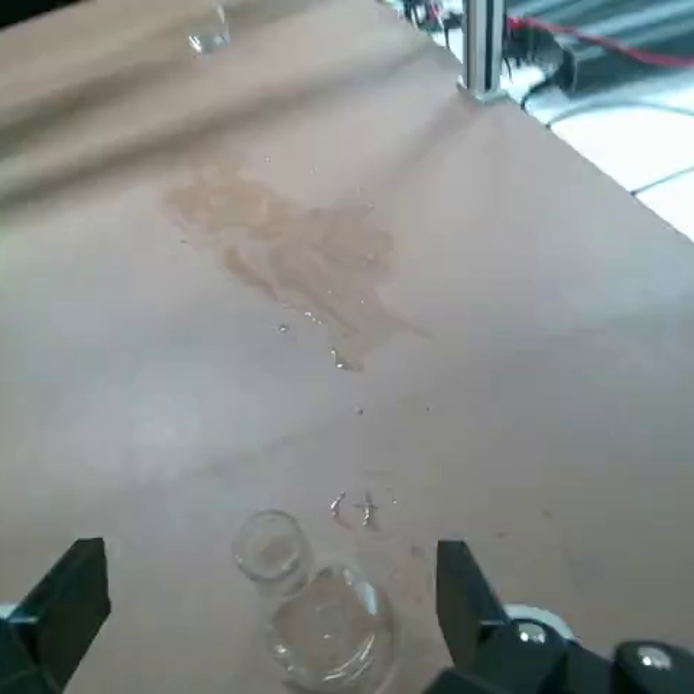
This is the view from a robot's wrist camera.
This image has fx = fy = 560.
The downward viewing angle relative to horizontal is 49°.
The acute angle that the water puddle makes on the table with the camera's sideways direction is 50°.
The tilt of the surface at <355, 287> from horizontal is 1°.
